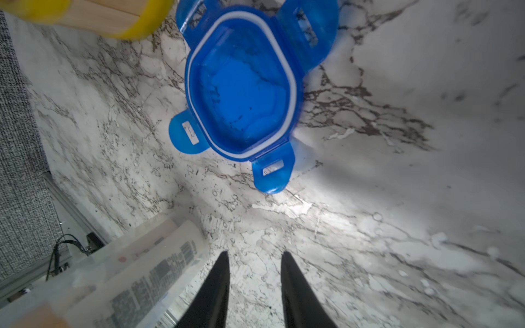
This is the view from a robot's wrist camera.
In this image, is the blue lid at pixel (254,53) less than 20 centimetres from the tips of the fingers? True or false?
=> True.
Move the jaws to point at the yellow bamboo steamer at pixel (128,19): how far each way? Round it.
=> 9 centimetres left and 11 centimetres up.
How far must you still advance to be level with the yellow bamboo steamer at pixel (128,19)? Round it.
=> Approx. 9 centimetres.
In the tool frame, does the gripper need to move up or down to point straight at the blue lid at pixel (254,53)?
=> Up.
